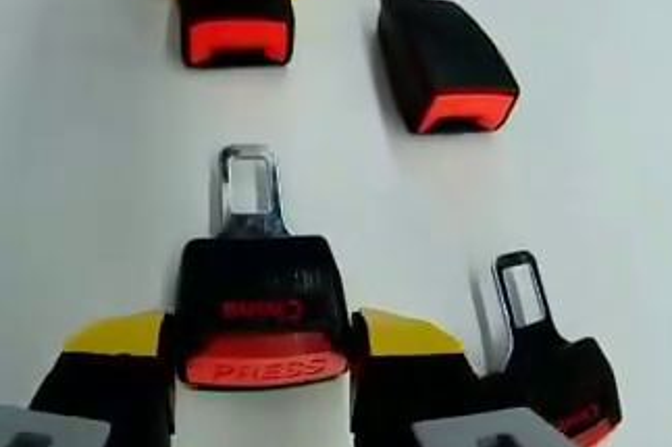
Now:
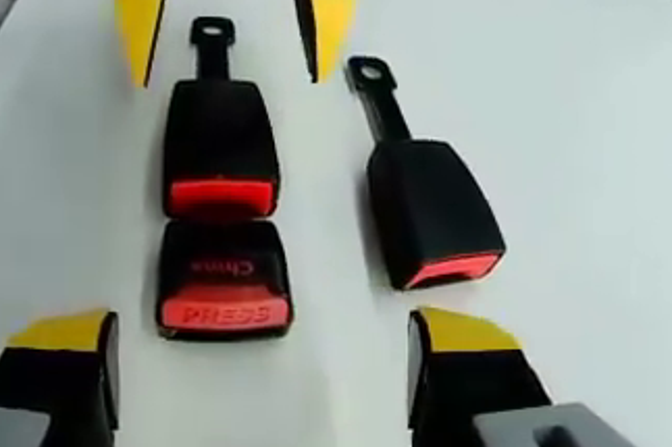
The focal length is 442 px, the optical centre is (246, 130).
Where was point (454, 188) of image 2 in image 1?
[463, 35]
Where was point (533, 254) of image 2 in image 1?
[550, 119]
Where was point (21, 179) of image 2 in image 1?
[46, 50]
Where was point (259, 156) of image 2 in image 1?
[271, 2]
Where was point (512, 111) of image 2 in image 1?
out of view
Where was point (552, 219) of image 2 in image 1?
[567, 92]
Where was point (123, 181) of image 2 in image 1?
[143, 43]
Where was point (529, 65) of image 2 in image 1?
out of view
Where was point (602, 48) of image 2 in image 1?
out of view
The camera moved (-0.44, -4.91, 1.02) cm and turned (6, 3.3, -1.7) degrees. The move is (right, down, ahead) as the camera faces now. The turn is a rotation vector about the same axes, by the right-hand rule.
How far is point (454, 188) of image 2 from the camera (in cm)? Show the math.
Match in image 1: (463, 35)
Lens distortion: too large to triangulate
Depth by eye ≈ 19.3 cm
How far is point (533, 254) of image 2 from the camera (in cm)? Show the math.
Match in image 1: (550, 119)
Lens distortion: too large to triangulate
Depth by eye ≈ 20.3 cm
